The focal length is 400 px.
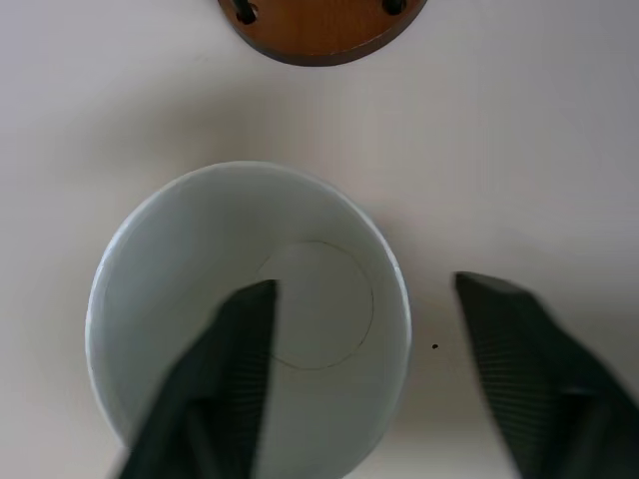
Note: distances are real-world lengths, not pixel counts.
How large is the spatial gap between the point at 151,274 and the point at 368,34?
0.134 metres

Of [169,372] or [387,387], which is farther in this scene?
[387,387]

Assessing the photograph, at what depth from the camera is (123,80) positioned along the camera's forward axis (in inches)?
7.34

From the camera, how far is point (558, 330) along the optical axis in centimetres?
7.2

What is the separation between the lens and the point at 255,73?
0.177 metres

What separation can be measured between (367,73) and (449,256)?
8.6cm

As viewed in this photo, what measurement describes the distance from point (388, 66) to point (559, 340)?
0.450 feet

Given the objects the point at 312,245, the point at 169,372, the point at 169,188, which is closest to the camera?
the point at 169,372

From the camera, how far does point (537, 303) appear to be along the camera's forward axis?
7.8 cm

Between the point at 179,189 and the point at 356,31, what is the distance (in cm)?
11.9

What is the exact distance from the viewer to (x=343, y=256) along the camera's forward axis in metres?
0.157

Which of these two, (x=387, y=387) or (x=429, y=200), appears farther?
(x=429, y=200)

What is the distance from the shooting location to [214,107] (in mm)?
180

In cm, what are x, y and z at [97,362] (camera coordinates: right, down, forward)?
(-5.3, 2.9, 9.3)

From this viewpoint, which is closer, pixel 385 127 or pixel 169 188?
pixel 169 188

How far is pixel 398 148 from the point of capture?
16.7cm

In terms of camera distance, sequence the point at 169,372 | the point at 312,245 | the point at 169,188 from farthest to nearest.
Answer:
the point at 312,245
the point at 169,188
the point at 169,372

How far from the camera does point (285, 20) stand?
0.173 m

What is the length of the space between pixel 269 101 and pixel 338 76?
0.033 metres

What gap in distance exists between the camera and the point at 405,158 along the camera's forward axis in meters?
0.167

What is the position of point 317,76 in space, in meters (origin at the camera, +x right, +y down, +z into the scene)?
(-0.001, -0.073, 0.174)

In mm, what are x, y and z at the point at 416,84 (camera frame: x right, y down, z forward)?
(41, -67, 167)

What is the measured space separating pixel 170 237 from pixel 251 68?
111mm
